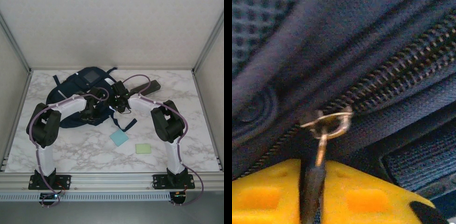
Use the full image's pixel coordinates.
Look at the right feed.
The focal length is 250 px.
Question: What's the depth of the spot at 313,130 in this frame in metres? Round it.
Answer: 0.08 m

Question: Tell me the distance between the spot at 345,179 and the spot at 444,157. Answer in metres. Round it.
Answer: 0.03 m

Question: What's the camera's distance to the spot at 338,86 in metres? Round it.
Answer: 0.07 m

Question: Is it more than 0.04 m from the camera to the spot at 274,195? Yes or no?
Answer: yes

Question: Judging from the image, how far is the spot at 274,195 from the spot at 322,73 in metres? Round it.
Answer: 0.04 m

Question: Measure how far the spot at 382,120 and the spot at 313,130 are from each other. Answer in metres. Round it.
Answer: 0.02 m

